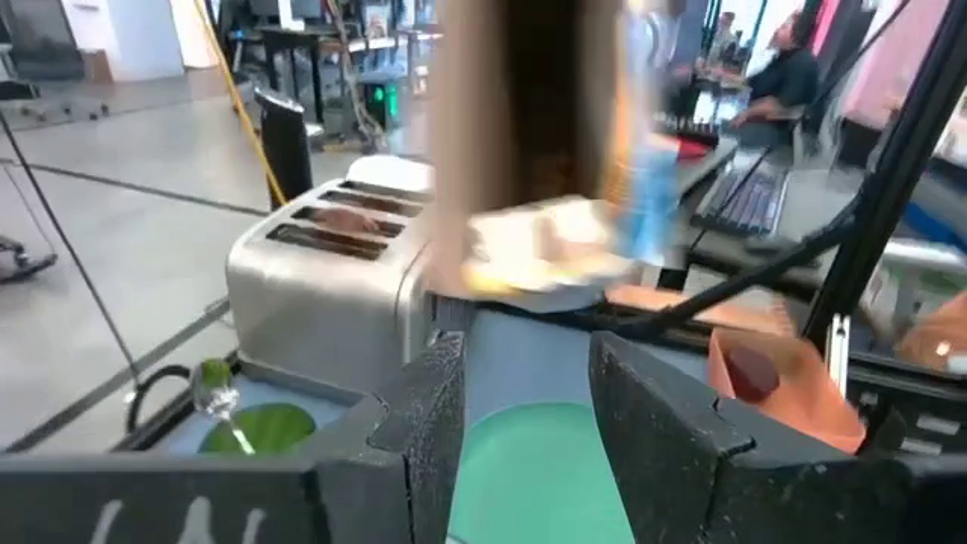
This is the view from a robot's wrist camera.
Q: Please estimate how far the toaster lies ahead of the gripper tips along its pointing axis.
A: roughly 15.0 inches
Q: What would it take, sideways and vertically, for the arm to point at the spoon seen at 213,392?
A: 9.4 inches to the left; 6.8 inches down
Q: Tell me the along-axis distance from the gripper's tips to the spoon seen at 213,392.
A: roughly 9.8 inches
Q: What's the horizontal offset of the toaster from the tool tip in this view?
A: 7.1 inches to the left
